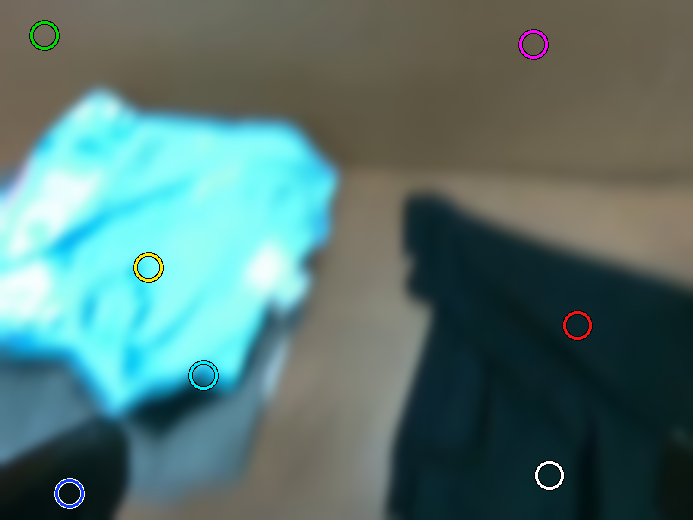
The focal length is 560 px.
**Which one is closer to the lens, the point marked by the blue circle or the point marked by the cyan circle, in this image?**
point marked by the blue circle

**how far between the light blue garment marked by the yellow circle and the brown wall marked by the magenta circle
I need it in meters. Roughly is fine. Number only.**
0.32

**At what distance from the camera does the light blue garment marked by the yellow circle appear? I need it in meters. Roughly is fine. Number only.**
0.38

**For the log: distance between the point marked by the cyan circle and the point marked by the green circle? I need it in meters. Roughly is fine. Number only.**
0.30

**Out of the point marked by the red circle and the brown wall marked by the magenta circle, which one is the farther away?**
point marked by the red circle

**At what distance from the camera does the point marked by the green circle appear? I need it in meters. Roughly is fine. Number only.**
0.46

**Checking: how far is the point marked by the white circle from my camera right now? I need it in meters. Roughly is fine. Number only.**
0.46

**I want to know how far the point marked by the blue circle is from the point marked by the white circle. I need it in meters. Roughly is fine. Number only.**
0.46

